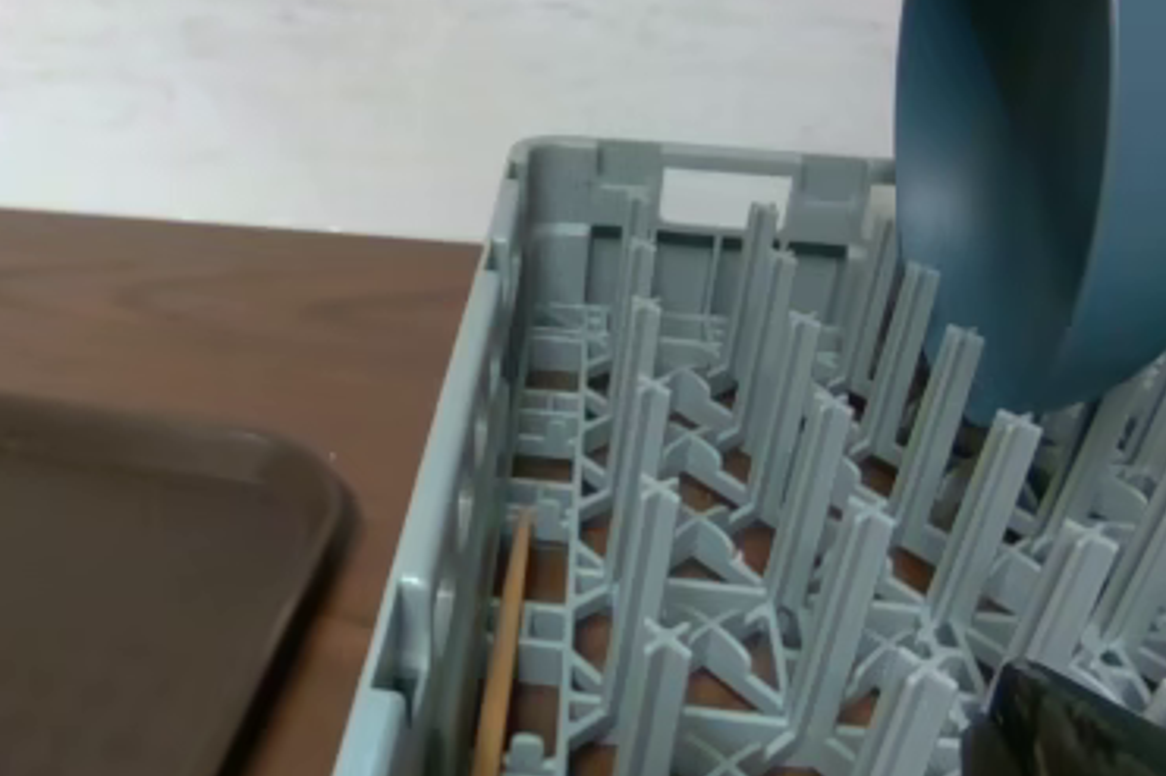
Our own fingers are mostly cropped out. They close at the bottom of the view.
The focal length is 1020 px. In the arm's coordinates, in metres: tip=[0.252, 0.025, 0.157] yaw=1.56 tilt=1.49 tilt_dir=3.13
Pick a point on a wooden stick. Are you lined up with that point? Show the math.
Wooden stick: pixel (485, 736)
Where the gripper would land if lowered vertically: below the picture
Offset right in the picture ≈ 0.009 m
Offset up in the picture ≈ 0.128 m
Picture right, in the arm's axes = (cos(yaw), sin(yaw)) = (cos(1.56), sin(1.56)) = (0.011, 1.000)
Picture up, in the arm's axes = (-sin(yaw), cos(yaw)) = (-1.000, 0.011)
Move = offset right * picture right + offset up * picture up = 0.009 * (0.011, 1.000) + 0.128 * (-1.000, 0.011) = (-0.128, 0.010) m
New position = tip + move = (0.252, 0.025) + (-0.128, 0.010) = (0.124, 0.035) m
Distance to move = sqrt((-0.128)^2 + 0.010^2) = 0.128 m
Lined up (within 0.02 m)? 0.128 >= 0.02, so no
